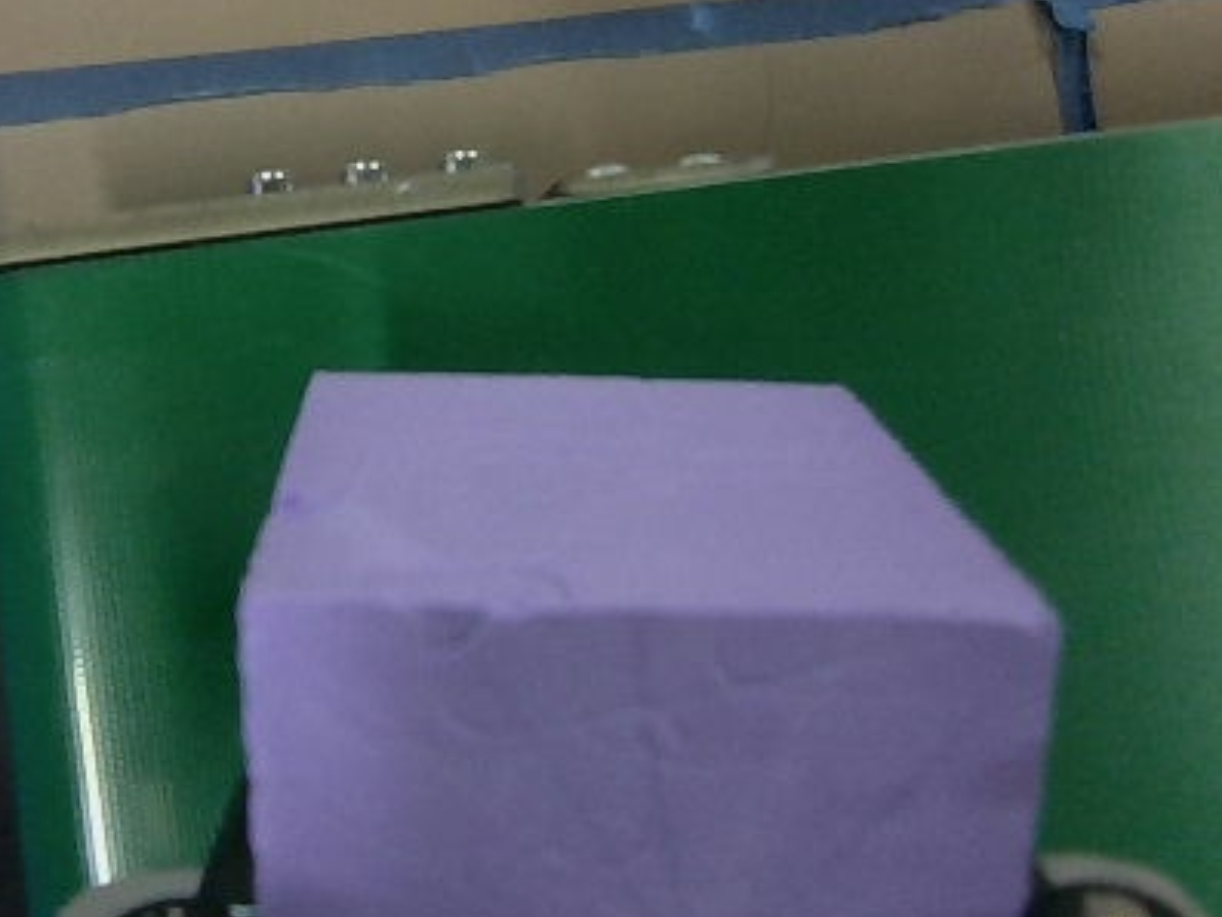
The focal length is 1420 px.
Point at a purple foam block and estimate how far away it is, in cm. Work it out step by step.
Pixel: (647, 690)
Opposite edges: (247, 690), (1051, 690)
Span in the image = 1051 − 247 = 804 px
Physical span ≈ 5.5 cm
Distance from the camera = focal length × physical span ÷ span in the image = 1420 × 5.5 ÷ 804 = 9.7 cm
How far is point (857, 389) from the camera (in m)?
0.205
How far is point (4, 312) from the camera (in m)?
0.193
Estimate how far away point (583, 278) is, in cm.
20.2
